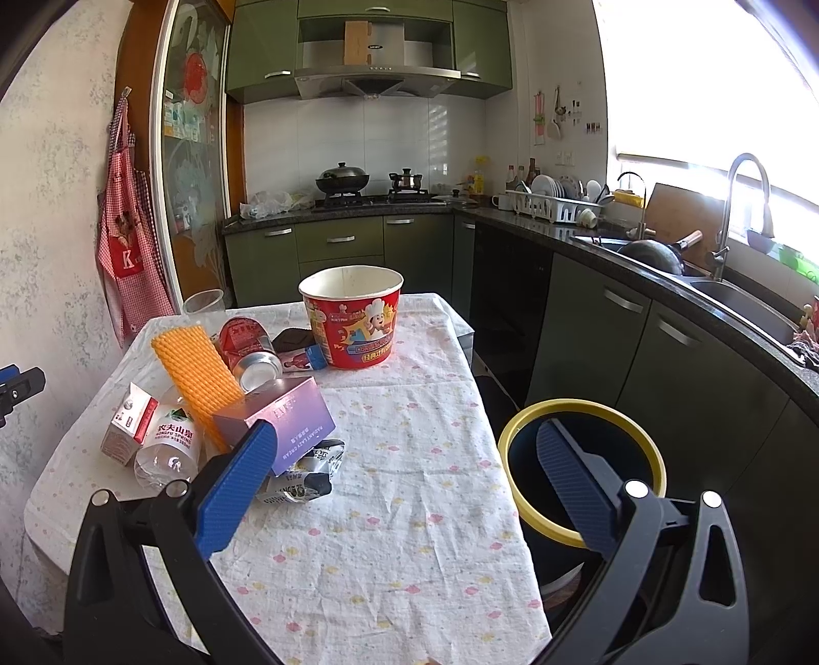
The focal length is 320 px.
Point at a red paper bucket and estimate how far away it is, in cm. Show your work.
Location: (353, 323)
Opposite edges: (310, 323), (397, 310)
Span in pixels = sqrt((397 - 310)^2 + (323 - 310)^2) = 88 px
Actual span: about 11.0 cm
Distance = focal length * actual span / span in pixels = 320 * 11.0 / 88 = 40.0 cm
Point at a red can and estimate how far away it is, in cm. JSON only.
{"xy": [249, 343], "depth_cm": 34.7}
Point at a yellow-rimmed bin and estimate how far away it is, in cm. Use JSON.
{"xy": [627, 450], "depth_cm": 33.8}
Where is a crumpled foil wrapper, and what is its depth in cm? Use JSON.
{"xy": [302, 476], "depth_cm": 21.0}
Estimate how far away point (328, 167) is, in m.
1.798
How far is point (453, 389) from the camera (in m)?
0.368
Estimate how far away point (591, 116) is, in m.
1.048
